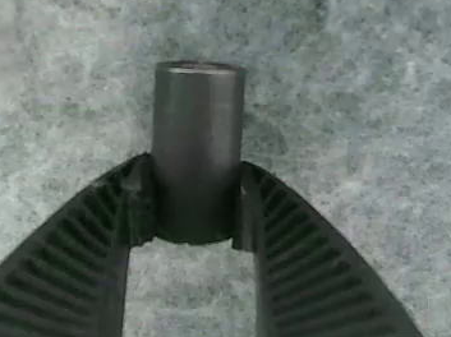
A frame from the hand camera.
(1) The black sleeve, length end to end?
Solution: 3.7 centimeters
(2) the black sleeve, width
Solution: 1.8 centimeters
